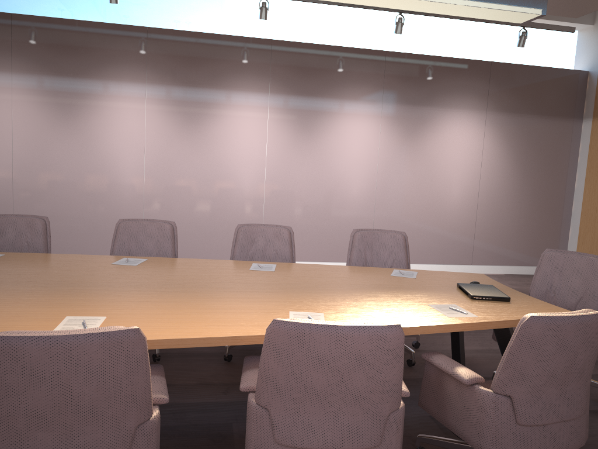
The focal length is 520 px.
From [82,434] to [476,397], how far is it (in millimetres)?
1521

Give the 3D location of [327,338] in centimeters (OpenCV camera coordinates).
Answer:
(10, 38, 174)

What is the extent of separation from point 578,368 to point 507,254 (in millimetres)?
5914

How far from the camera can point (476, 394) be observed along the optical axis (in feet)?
7.09

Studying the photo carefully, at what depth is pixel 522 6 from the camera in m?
2.94

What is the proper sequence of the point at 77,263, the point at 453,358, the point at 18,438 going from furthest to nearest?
the point at 453,358 > the point at 77,263 > the point at 18,438

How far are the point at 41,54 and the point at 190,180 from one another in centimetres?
231

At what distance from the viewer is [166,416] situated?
296 centimetres

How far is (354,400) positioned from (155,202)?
5.37 metres

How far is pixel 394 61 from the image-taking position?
7.03 meters

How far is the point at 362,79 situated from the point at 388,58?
463 mm

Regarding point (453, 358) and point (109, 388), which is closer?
point (109, 388)

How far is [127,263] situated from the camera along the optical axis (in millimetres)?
3449

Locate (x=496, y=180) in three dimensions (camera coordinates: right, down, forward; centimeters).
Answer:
(287, -63, 752)

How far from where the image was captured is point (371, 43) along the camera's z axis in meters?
7.27

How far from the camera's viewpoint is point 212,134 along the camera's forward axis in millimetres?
6723

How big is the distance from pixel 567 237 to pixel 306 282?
20.2ft

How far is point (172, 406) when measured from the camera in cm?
308

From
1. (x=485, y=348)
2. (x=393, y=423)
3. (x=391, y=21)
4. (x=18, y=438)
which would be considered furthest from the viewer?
(x=391, y=21)

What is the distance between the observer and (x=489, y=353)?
4.30 meters

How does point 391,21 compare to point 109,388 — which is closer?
point 109,388

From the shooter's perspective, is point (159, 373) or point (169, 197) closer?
point (159, 373)

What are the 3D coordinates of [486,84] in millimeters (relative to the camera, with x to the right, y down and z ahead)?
(2641, -1973, 7307)
